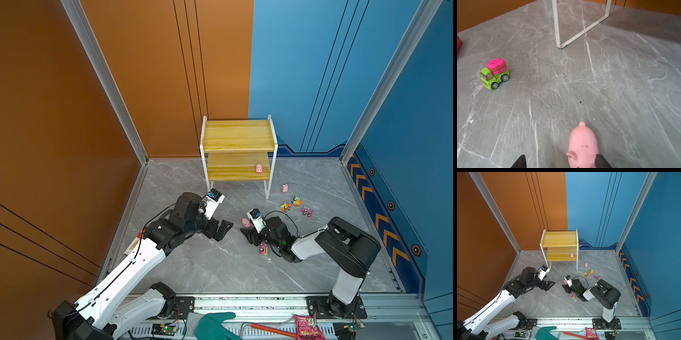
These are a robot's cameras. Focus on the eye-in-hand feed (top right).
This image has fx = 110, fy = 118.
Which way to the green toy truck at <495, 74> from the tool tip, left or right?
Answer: That's left.
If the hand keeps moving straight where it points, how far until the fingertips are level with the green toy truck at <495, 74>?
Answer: 0.133 m from the fingertips.
